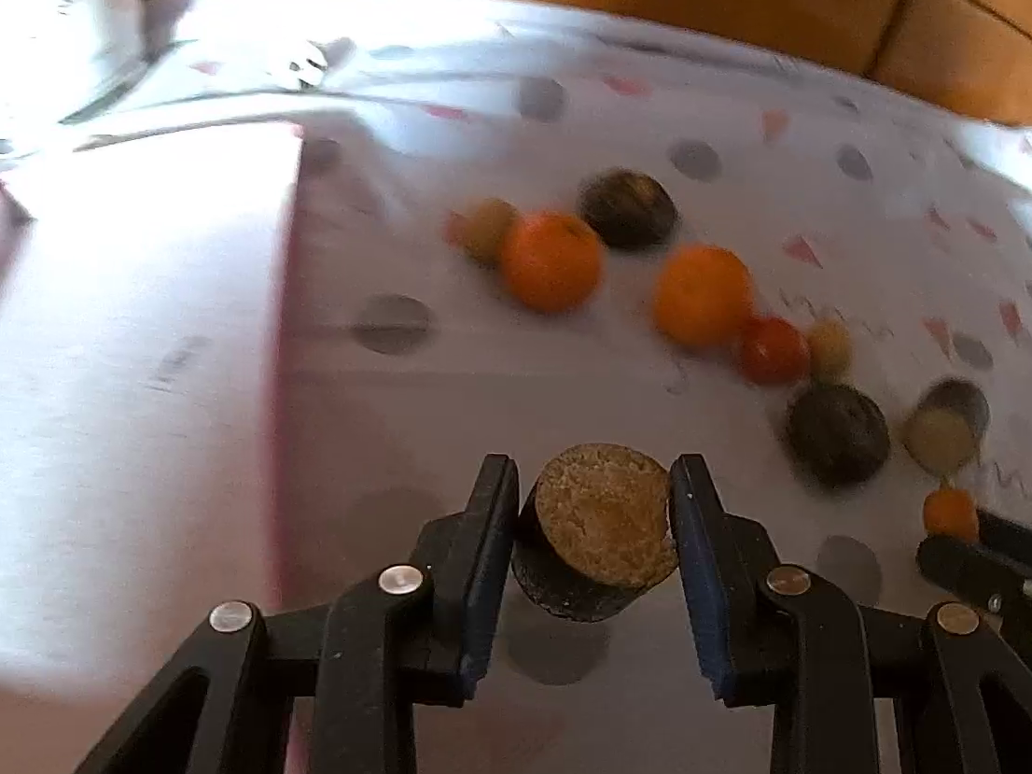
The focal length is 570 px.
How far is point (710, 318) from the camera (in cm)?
21.6
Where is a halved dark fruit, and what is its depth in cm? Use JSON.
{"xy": [601, 532], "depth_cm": 10.7}
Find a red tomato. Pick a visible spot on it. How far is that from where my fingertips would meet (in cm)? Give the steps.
Where the fingertips would meet: pixel (589, 467), depth ~ 13.1 cm
Red tomato: pixel (774, 350), depth ~ 21.7 cm
Ahead = object depth - fingertip depth = 21.7 - 13.1 = 8.6 cm
Right of the fingertips ~ 7.2 cm
Down from the fingertips ~ -2.2 cm
Distance = sqrt(ahead**2 + right**2 + down**2) = sqrt(8.6**2 + 7.2**2 + (-2.2)**2) = 11.4 cm
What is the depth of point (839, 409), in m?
0.196
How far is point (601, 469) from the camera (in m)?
0.116
